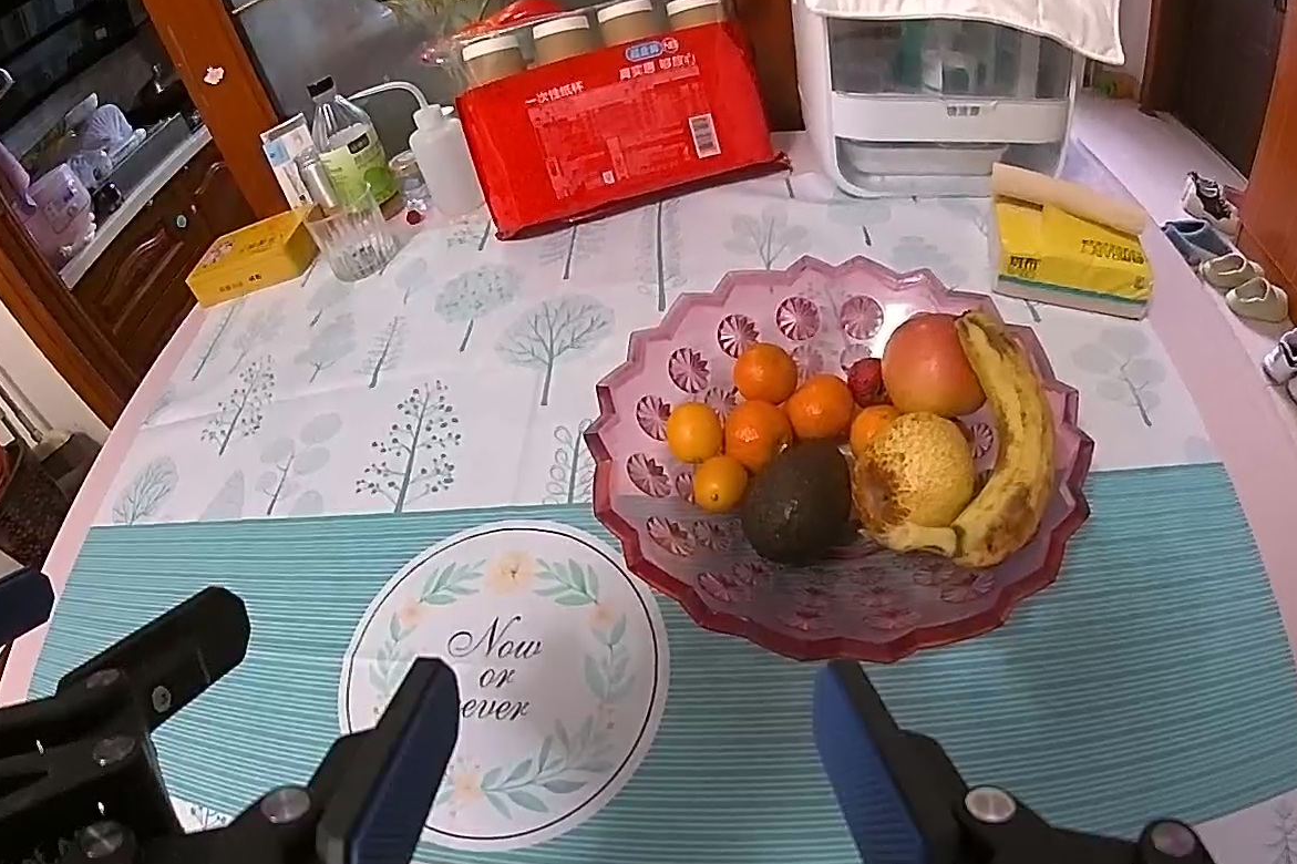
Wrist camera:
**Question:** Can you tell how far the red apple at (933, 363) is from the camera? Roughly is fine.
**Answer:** 34cm

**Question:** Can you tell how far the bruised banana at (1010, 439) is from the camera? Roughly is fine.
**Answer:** 30cm

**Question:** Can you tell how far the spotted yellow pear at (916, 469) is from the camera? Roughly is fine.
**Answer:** 31cm

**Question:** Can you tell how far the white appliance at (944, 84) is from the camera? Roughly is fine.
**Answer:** 46cm

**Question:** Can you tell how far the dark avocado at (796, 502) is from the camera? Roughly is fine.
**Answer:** 34cm

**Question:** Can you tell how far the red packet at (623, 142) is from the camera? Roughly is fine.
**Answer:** 57cm

